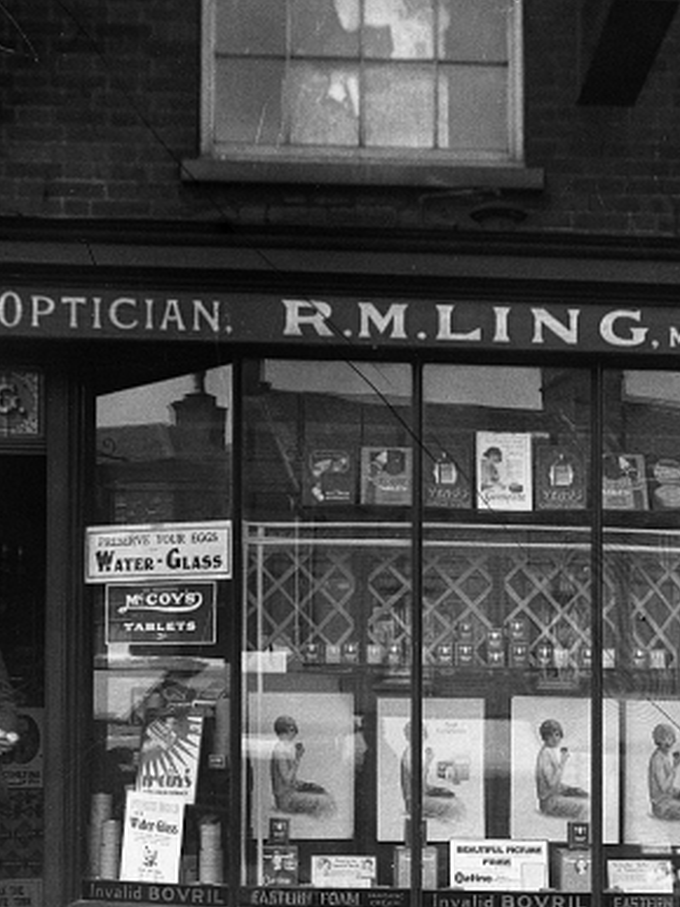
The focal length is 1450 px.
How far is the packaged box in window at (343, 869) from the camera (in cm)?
732.0
